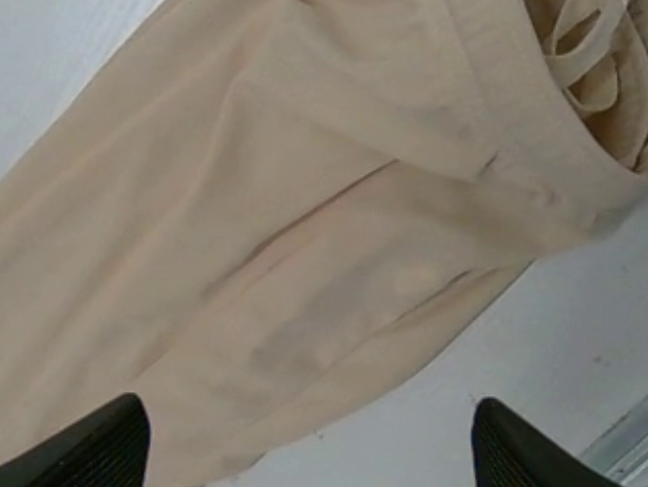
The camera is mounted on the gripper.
Give me the range from the camera to the surface at <363, 338>. Answer in millimeters. Just the number. 348
Can you tell how far the surface at <338, 321> is from the camera in millimeters? Just the number. 349
How far away does the surface at <531, 321> sit from the point where this was shot in millimeters? Just the number. 330
What is the true 3D distance from the surface at <286, 430> to the surface at <531, 321> in millimeters? Just the number. 122
